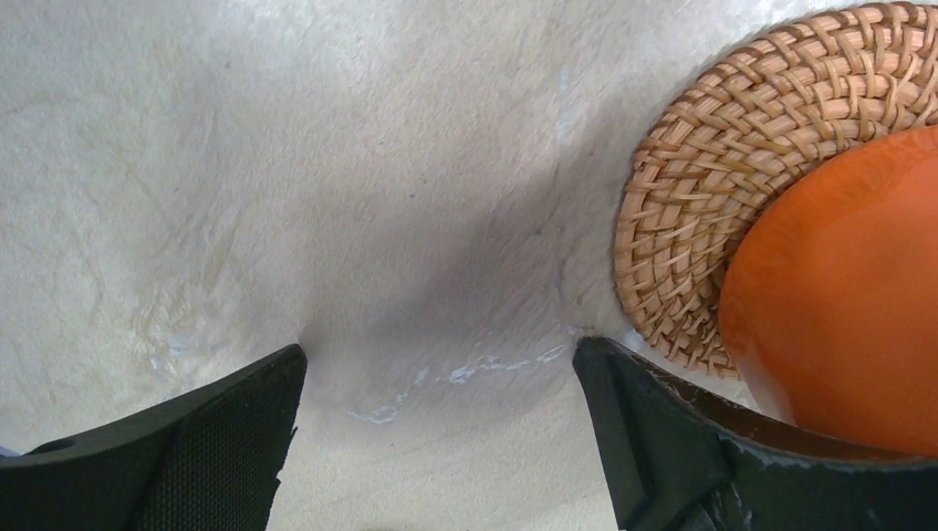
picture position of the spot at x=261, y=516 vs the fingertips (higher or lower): Lower.
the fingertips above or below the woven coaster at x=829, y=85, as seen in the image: Below.
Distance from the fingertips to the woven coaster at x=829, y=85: 5in.
